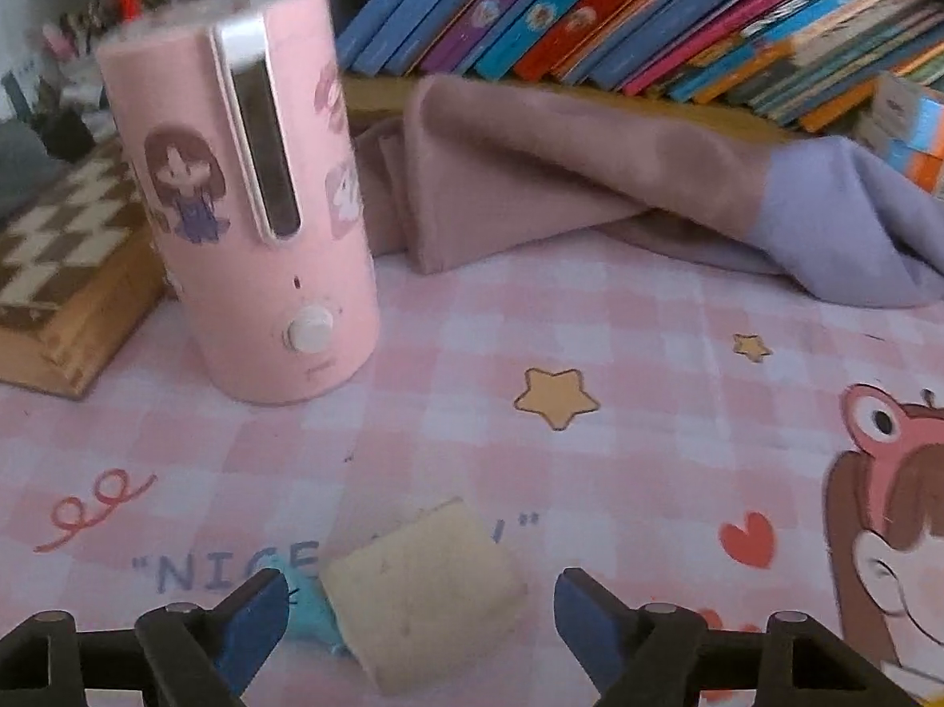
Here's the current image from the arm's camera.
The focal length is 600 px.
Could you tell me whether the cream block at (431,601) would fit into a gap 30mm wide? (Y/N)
N

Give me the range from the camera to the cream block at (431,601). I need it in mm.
171mm from the camera.

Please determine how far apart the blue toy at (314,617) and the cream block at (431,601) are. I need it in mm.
I'd say 46mm.

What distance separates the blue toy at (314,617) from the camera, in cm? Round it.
The blue toy at (314,617) sits about 19cm away.

